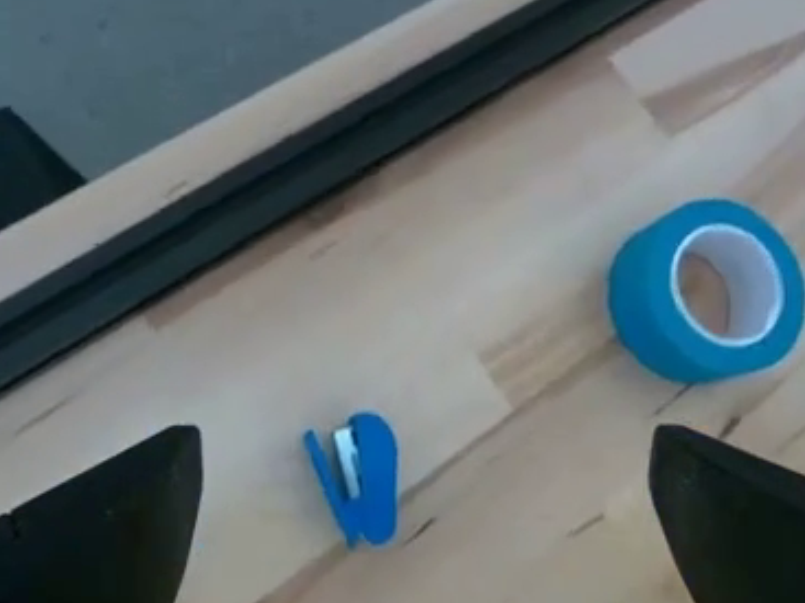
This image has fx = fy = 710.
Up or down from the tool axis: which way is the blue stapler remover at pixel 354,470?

Down.

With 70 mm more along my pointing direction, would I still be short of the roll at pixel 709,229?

Yep.

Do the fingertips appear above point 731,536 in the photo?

Yep.

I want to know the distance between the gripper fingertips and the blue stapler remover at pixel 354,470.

4.2 in.

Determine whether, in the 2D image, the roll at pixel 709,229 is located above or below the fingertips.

Above.

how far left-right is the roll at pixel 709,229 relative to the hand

Right: 4.2 in.

